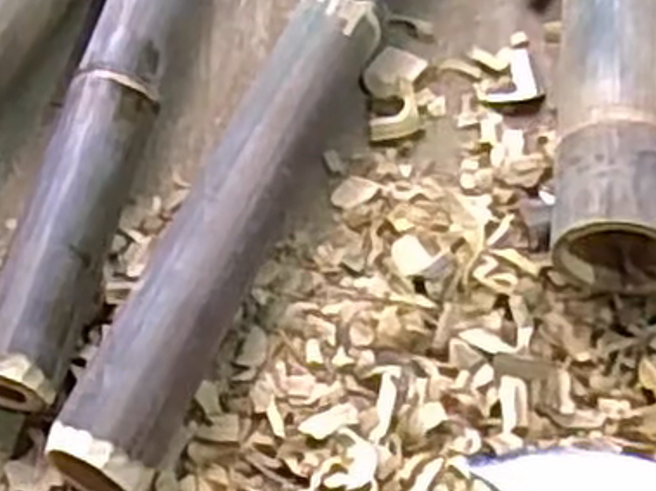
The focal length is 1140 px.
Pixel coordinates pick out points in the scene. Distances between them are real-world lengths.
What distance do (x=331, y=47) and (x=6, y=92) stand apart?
0.217 metres

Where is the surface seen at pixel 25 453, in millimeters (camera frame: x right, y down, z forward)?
(-176, 121, 651)

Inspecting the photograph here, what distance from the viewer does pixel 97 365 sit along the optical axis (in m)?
0.623

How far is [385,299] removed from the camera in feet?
2.274

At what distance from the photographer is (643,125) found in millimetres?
692

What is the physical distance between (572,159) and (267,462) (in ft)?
0.831

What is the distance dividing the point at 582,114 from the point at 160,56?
10.50 inches

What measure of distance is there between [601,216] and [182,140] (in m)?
0.272

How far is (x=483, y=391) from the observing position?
66.8 cm

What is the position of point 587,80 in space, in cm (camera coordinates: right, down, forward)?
(15.6, -10.3, 72.4)

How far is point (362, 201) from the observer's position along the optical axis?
74.3 cm

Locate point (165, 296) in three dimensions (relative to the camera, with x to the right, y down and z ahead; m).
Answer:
(-0.092, 0.028, 0.634)

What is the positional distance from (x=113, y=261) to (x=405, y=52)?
0.256 meters

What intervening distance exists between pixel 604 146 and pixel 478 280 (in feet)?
0.352

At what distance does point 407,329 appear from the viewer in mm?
682

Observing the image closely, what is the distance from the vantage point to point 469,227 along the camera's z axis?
740 mm

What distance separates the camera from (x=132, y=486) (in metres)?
0.599

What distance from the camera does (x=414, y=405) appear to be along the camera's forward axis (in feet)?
2.152
